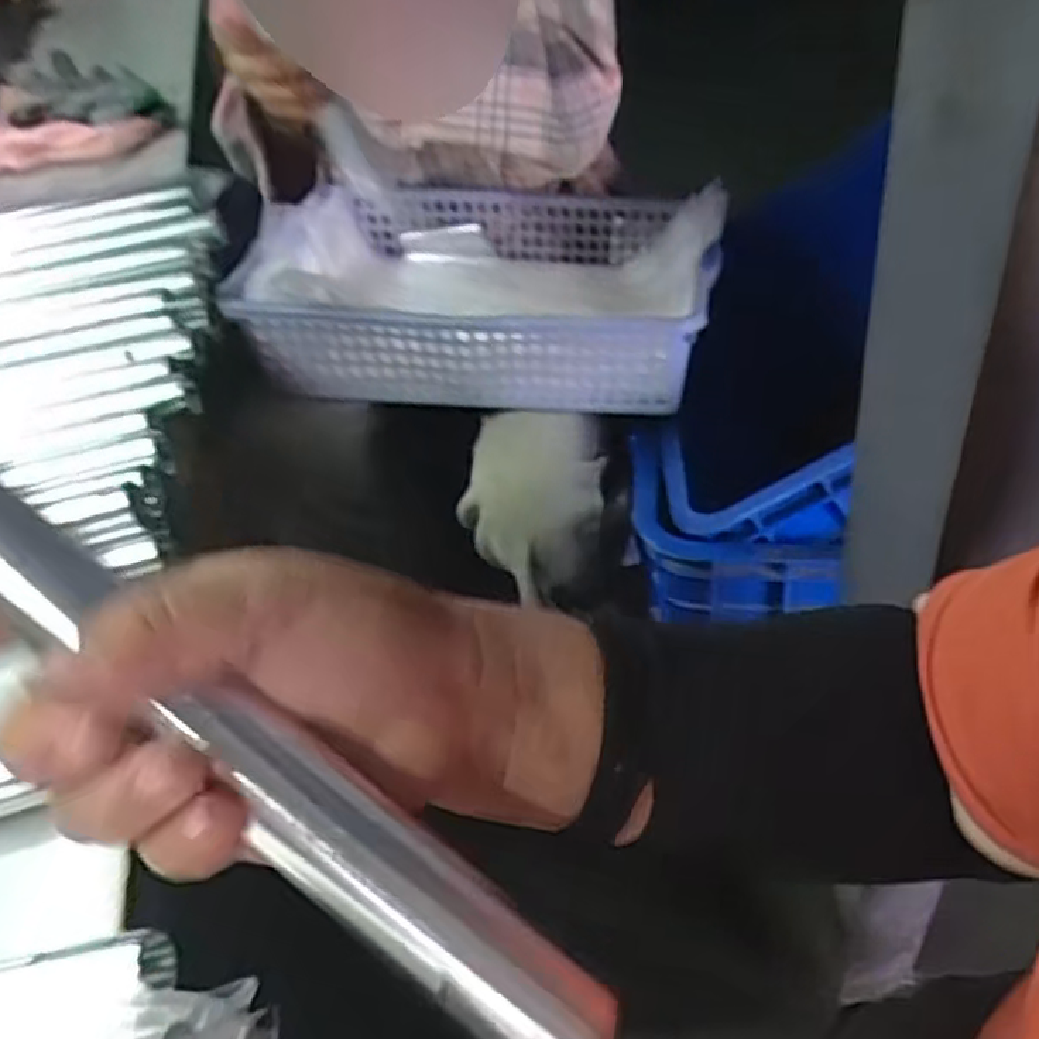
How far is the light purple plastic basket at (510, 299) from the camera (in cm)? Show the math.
Edge pixels: (219, 293), (708, 303)
Actual span ≈ 41.6 cm
Apparent span = √((708 − 219)² + (303 − 293)²) = 489 px
Focal length ≈ 930 px
Distance = focal length × actual span ÷ apparent span = 930 × 41.6 ÷ 489 = 79.1 cm
